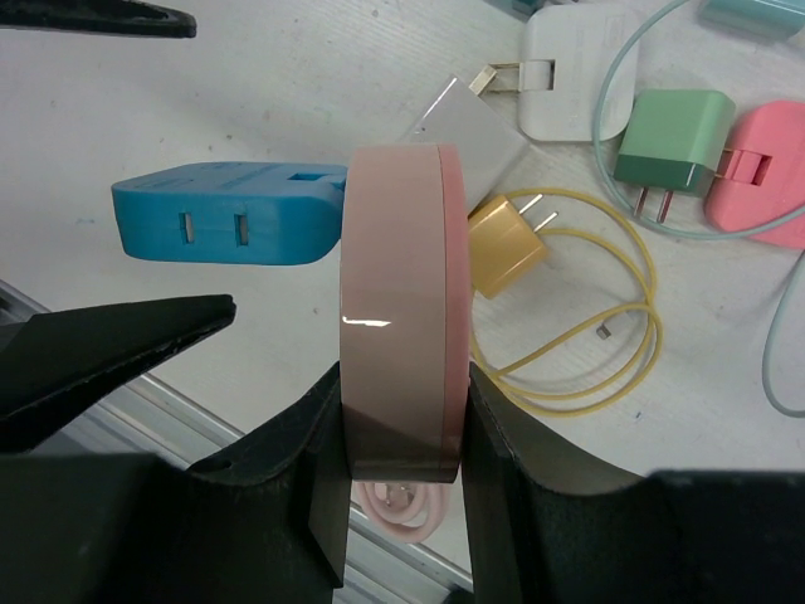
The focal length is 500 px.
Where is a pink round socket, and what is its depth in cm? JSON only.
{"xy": [404, 334], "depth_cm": 10.4}
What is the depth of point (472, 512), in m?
0.12
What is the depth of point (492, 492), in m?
0.09
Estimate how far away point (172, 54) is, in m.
0.30
